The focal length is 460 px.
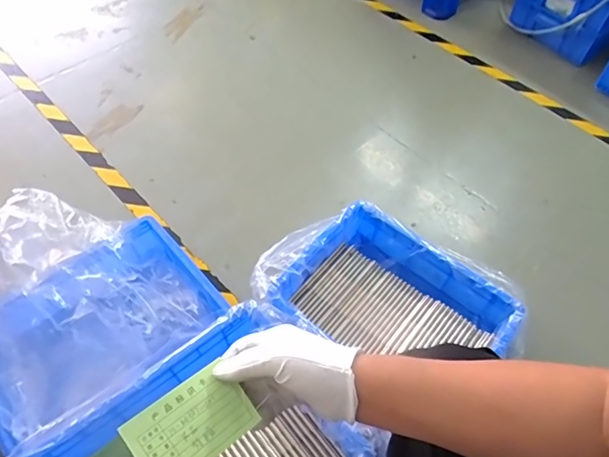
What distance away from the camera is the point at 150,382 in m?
0.686

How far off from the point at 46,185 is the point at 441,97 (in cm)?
113.4

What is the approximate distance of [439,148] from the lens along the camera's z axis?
4.145 feet

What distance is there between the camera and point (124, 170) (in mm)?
1220

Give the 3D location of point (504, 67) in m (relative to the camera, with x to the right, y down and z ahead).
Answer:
(0.649, -0.521, 1.489)

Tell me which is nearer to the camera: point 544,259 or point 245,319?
point 245,319

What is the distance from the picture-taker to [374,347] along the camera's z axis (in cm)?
87.9

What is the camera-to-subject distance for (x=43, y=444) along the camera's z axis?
2.127ft

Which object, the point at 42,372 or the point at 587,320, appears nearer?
the point at 42,372

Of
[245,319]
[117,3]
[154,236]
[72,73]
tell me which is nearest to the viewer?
[245,319]

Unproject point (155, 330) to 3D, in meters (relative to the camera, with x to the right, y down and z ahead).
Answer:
(-0.272, 0.188, 0.859)

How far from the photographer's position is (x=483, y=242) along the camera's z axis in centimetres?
106.4

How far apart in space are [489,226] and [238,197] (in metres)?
0.643

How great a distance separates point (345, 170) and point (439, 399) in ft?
3.119

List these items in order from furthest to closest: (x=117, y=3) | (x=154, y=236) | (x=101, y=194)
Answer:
(x=117, y=3), (x=101, y=194), (x=154, y=236)

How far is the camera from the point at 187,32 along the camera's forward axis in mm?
1639

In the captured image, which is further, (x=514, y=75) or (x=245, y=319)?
(x=514, y=75)

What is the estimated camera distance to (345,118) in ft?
4.392

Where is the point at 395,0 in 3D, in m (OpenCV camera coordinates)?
(0.375, -0.931, 1.911)

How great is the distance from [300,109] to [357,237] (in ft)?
1.642

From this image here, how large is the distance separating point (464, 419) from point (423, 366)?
48 millimetres

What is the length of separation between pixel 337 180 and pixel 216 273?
1.393ft

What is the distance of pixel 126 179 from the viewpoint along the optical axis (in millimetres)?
1199
